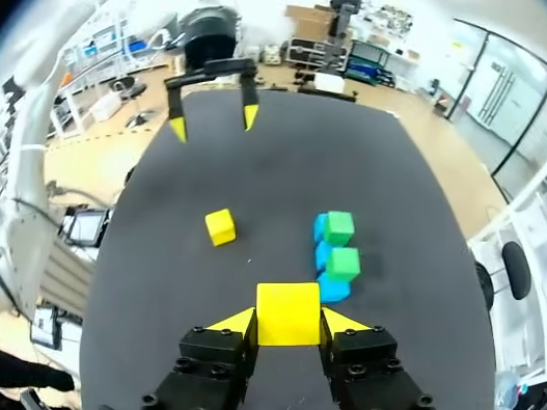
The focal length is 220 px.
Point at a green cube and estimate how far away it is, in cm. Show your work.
Pixel: (344, 265)
Endpoints: (343, 247), (343, 281)
Apparent size = 281 − 247 = 34 px
True size ≈ 3.8 cm
Distance = focal length × true size / apparent size = 220 × 3.8 / 34 = 24.6 cm
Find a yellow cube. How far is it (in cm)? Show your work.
Pixel: (221, 228)
Endpoints: (215, 211), (226, 242)
Apparent size = √((226 − 215)² + (242 − 211)²) = 33 px
True size ≈ 4.2 cm
Distance = focal length × true size / apparent size = 220 × 4.2 / 33 = 28.0 cm
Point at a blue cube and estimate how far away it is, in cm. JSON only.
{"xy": [334, 291], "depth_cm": 24.2}
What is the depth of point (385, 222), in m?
0.35
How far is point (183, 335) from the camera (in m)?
0.21
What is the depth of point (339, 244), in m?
0.27
